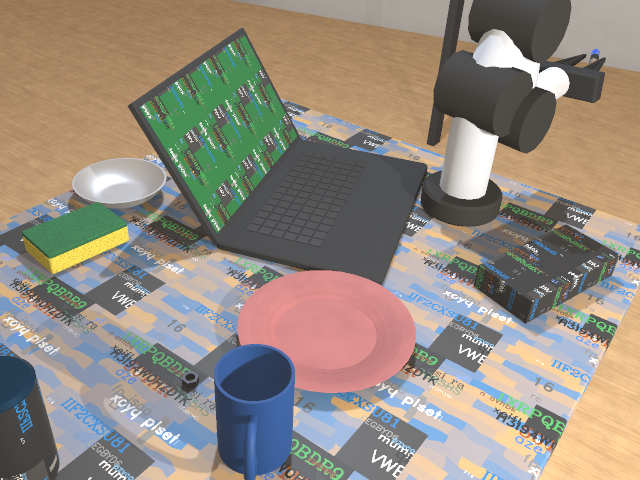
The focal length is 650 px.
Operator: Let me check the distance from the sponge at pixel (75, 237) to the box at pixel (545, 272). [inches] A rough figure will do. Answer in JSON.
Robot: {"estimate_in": 24}
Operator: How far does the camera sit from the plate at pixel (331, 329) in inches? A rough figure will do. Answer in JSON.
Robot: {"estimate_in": 31}
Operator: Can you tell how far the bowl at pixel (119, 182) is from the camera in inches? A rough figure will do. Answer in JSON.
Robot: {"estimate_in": 41}
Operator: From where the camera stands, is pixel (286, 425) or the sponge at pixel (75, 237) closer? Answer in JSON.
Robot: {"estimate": "pixel (286, 425)"}
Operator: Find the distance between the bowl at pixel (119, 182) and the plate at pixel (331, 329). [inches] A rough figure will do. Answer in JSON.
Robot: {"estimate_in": 18}
